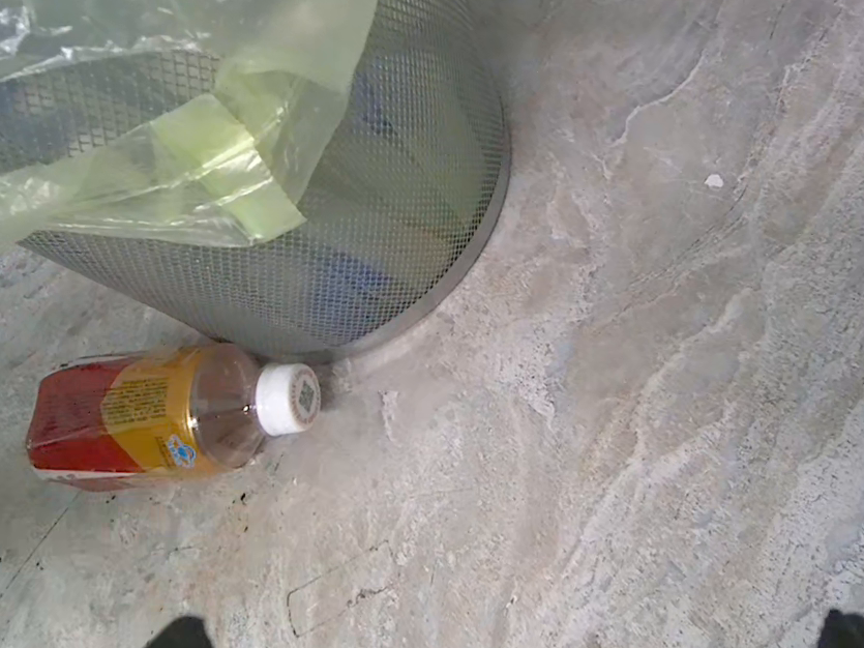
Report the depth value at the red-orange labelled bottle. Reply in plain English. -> About 0.316 m from the camera.
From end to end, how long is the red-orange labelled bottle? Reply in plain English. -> I'd put the red-orange labelled bottle at 0.134 m.
